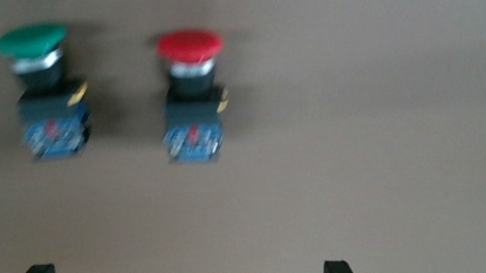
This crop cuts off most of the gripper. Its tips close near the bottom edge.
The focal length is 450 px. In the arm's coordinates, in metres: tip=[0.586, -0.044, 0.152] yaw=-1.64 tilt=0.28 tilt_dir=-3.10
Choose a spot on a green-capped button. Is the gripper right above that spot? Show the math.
Green-capped button: at (32, 41)
Spot straight below the gripper: (194, 123)
Error right in the image ≈ -0.091 m
Error up in the image ≈ 0.053 m
Image right, in the arm's axes = (cos(yaw), sin(yaw)) = (cos(-1.64), sin(-1.64)) = (-0.069, -0.998)
Image up, in the arm's axes = (-sin(yaw), cos(yaw)) = (0.998, -0.069)
Move = error right × image right + error up × image up = -0.091 × (-0.069, -0.998) + 0.053 × (0.998, -0.069) = (0.059, 0.087) m
Target = tip + move = (0.586, -0.044) + (0.059, 0.087) = (0.645, 0.043) m
Distance to move = √(0.059² + 0.087²) = 0.105 m
Lined up (within 0.02 m)? 0.105 ≥ 0.02, so no
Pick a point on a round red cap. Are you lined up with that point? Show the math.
Round red cap: at (187, 45)
Spot straight below the gripper: (194, 123)
Error right in the image ≈ -0.002 m
Error up in the image ≈ 0.048 m
Image right, in the arm's axes = (cos(yaw), sin(yaw)) = (cos(-1.64), sin(-1.64)) = (-0.069, -0.998)
Image up, in the arm's axes = (-sin(yaw), cos(yaw)) = (0.998, -0.069)
Move = error right × image right + error up × image up = -0.002 × (-0.069, -0.998) + 0.048 × (0.998, -0.069) = (0.048, -0.001) m
Target = tip + move = (0.586, -0.044) + (0.048, -0.001) = (0.634, -0.045) m
Distance to move = √(0.048² + (-0.001)²) = 0.048 m
Lined up (within 0.02 m)? 0.048 ≥ 0.02, so no
